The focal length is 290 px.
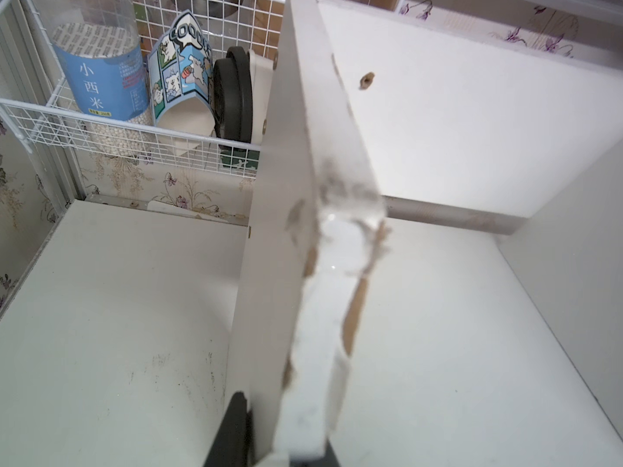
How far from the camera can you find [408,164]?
17.9cm

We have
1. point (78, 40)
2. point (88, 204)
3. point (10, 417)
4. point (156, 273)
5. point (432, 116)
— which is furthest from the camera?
point (88, 204)

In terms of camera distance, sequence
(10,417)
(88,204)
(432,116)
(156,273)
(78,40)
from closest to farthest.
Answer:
1. (432,116)
2. (78,40)
3. (10,417)
4. (156,273)
5. (88,204)

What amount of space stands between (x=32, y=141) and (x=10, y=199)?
20.2cm

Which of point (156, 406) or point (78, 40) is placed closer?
point (78, 40)

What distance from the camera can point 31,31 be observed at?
0.320m

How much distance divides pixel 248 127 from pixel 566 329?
25.1 centimetres

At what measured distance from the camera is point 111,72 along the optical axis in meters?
0.199

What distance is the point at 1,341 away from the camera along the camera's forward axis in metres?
0.294

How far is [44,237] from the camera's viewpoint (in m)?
0.432

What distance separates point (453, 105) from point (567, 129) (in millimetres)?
73

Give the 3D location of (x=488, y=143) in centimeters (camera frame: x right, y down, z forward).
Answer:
(9.6, -4.6, 17.8)

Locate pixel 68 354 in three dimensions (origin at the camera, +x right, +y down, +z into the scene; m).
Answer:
(-0.290, 0.135, 0.309)

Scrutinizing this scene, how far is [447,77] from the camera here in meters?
0.147

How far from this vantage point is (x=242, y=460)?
5.9 cm

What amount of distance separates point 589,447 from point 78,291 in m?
0.496

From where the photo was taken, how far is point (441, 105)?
6.03 inches

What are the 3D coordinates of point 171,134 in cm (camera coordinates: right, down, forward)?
(-11.6, -7.6, 22.8)

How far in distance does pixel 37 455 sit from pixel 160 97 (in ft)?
1.130

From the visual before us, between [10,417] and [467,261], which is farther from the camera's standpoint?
[10,417]

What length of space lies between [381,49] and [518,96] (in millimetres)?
70

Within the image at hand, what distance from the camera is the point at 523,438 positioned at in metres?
0.163

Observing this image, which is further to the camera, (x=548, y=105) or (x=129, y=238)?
(x=129, y=238)
